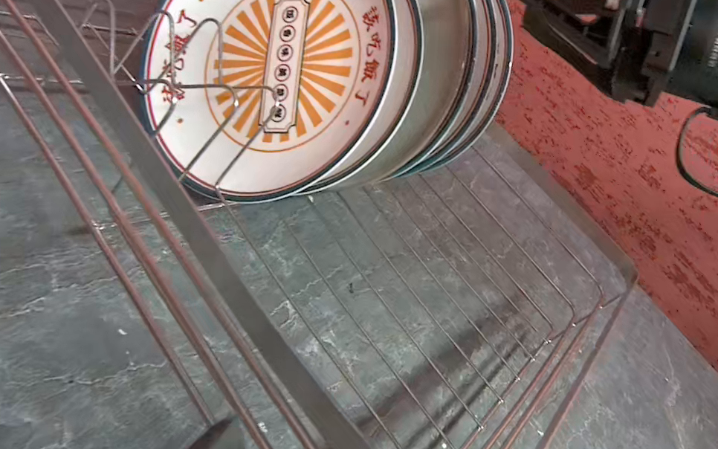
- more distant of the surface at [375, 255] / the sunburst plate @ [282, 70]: surface at [375, 255]
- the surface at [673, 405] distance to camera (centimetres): 48.7
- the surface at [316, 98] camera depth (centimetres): 33.3
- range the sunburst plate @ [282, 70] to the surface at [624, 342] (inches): 17.5
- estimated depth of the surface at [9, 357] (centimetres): 26.3
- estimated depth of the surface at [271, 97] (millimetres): 346
